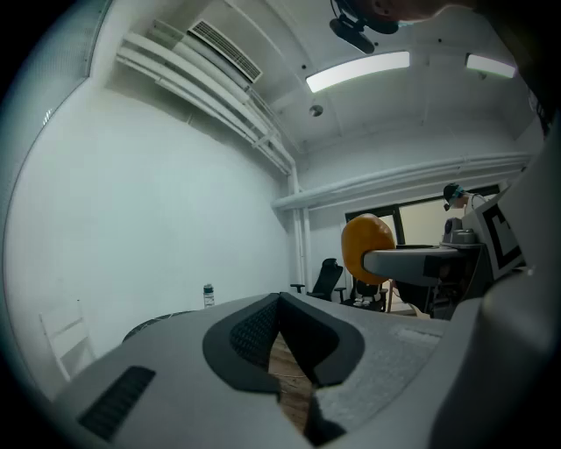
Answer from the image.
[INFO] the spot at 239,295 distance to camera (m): 1.4
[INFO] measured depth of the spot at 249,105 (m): 1.3
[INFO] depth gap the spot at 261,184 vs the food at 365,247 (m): 2.1
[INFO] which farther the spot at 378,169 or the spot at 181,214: spot at 378,169
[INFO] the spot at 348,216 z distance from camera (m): 2.2
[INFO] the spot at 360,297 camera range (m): 1.6
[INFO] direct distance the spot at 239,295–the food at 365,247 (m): 1.6
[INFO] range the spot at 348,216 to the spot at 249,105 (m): 2.3
